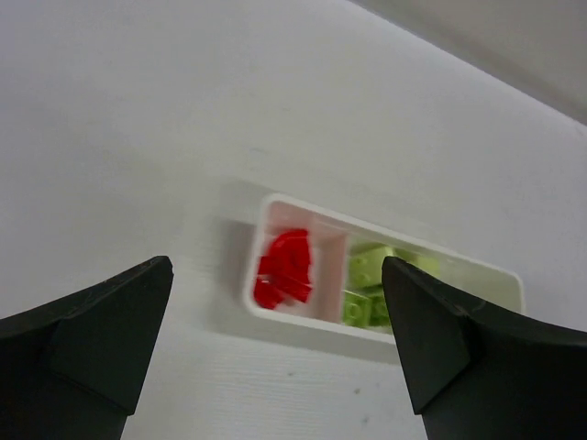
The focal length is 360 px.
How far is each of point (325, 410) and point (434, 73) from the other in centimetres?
46.4

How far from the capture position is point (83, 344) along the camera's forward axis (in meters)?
0.086

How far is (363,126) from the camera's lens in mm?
429

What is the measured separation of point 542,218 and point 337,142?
34.9 cm

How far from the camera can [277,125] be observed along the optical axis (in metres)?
0.378

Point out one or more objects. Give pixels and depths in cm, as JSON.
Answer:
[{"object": "red legos", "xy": [286, 271], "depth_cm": 31.4}]

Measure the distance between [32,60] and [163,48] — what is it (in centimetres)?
11.1

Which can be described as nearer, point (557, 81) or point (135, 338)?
point (135, 338)

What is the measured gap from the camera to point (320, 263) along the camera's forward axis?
0.351 m

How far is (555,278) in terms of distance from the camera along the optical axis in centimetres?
49.7

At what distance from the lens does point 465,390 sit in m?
0.080

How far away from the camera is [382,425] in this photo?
0.333m

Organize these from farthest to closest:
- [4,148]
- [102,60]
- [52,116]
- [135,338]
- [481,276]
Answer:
[481,276], [102,60], [52,116], [4,148], [135,338]

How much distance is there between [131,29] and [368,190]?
288mm

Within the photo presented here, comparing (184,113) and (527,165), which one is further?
(527,165)

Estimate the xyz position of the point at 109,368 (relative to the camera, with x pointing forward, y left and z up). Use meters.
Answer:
(0.098, 0.051, -0.040)

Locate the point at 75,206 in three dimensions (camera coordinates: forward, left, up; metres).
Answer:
(0.279, 0.173, 0.015)

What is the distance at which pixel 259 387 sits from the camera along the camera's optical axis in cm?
29.8
